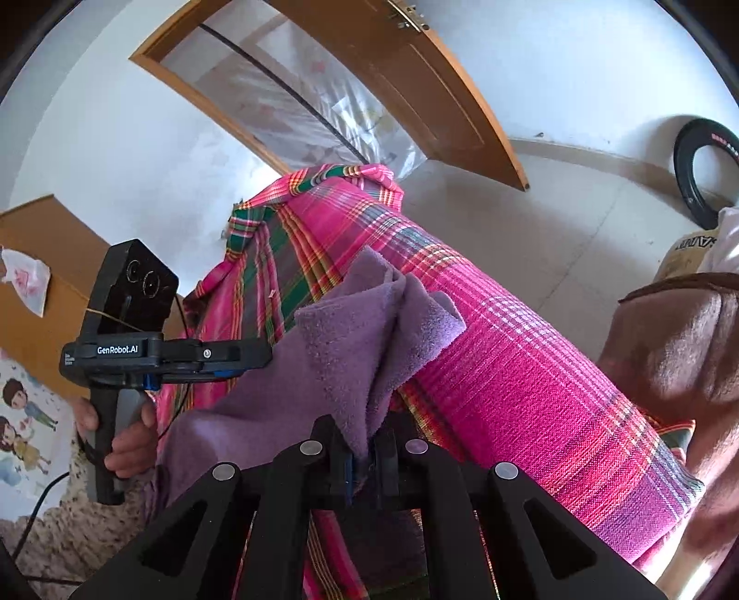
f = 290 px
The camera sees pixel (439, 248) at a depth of 17 cm.
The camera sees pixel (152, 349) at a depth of 11 cm.
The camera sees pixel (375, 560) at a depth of 8 cm.
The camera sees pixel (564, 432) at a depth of 7 cm.
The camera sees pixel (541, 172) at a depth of 102 cm.
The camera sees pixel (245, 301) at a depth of 38 cm.
